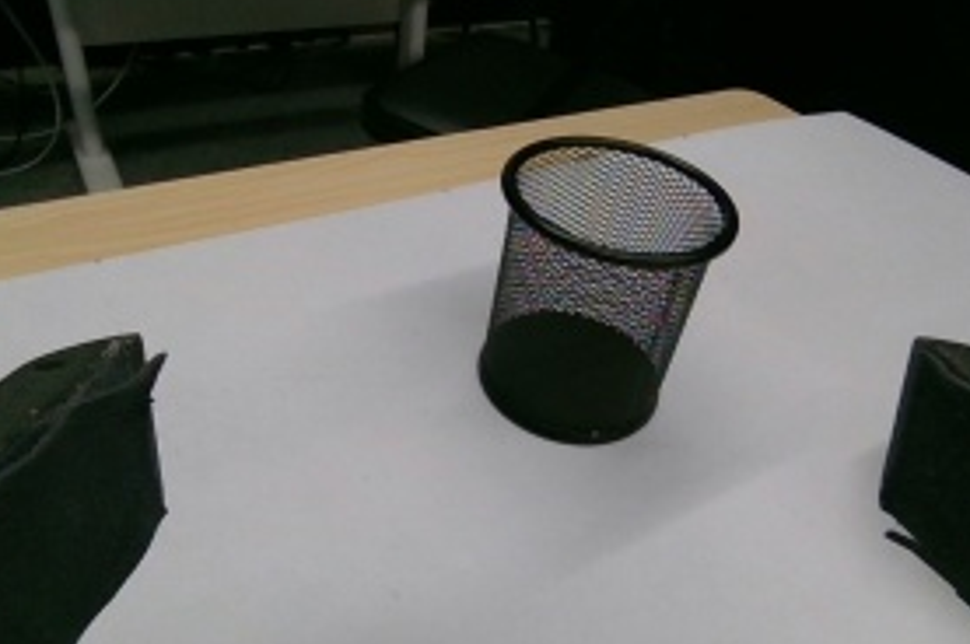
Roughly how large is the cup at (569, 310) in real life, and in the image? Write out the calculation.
True span: about 12.6 cm
Edge pixels: (519, 421), (644, 148)
Span in pixels = sqrt((644 - 519)^2 + (421 - 148)^2) = 300 px
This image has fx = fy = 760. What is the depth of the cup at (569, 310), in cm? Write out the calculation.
Distance from the camera = focal length * true span / span in pixels = 760 * 12.6 / 300 = 31.9 cm
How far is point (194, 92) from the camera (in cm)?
191.4
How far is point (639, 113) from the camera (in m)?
0.629
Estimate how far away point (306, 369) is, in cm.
33.6
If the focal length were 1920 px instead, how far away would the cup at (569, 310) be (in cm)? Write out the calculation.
Distance from the camera = focal length * true span / span in pixels = 1920 * 12.6 / 300 = 80.6 cm
